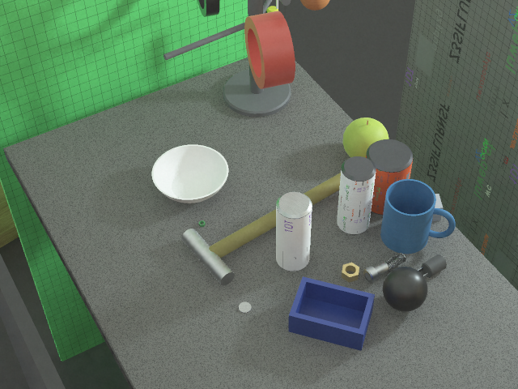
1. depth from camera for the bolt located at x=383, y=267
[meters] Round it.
1.3 m.
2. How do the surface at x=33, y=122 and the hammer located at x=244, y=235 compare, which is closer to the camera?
The hammer located at x=244, y=235.
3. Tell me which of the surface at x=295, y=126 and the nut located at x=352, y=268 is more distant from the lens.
The surface at x=295, y=126.
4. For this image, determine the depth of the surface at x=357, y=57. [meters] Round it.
3.1 m.
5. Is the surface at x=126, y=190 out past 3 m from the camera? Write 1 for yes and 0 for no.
0
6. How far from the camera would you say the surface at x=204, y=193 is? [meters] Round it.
1.5 m.
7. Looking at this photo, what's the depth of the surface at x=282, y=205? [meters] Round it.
1.3 m.
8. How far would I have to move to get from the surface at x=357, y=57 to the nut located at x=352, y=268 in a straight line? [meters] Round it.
1.8 m.
